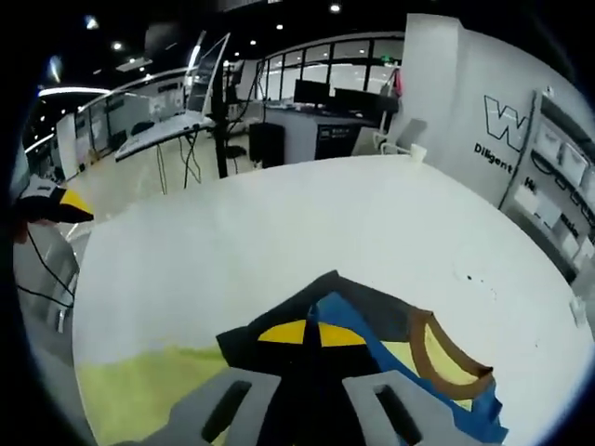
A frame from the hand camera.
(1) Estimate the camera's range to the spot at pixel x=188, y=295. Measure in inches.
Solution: roughly 7.3 in
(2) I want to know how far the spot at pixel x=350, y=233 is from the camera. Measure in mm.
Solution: roughly 298 mm
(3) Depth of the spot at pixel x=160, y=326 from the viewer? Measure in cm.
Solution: roughly 14.8 cm
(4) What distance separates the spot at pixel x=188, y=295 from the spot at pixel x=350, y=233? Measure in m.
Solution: roughly 0.241 m
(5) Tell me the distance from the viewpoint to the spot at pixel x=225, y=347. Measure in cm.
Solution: roughly 14.1 cm
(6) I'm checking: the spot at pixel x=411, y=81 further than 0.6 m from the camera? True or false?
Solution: true
